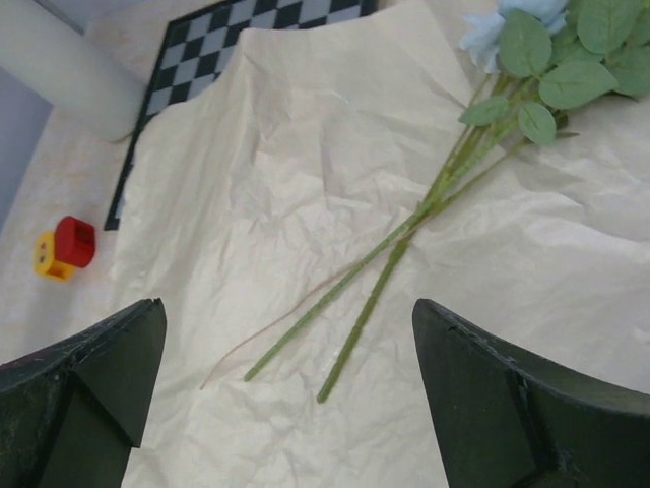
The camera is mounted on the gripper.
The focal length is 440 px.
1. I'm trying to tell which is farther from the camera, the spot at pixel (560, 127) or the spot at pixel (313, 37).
spot at pixel (313, 37)
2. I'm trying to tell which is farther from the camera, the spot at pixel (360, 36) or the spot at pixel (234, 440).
spot at pixel (360, 36)
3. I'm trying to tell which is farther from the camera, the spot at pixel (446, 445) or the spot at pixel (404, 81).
spot at pixel (404, 81)
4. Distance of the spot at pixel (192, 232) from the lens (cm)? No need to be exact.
42
